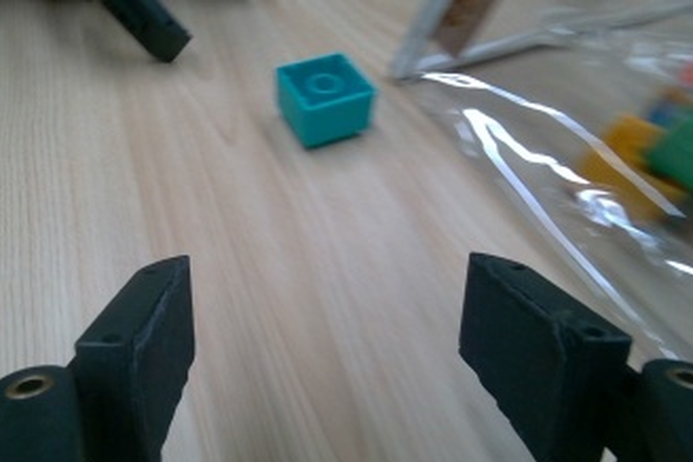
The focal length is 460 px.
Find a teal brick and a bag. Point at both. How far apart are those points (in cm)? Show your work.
Teal brick: pixel (326, 100), depth: about 18.5 cm
Bag: pixel (586, 178), depth: about 18.5 cm
Difference in the image plane: about 11.0 cm
Depth difference = 18.5 - 18.5 = 0.0 cm
Distance = sqrt(difference in the image plane^2 + depth difference^2) = sqrt(11.0^2 + 0.0^2) = 11.0 cm
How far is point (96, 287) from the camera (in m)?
0.16
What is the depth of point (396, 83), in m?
0.22
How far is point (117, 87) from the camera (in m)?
0.22
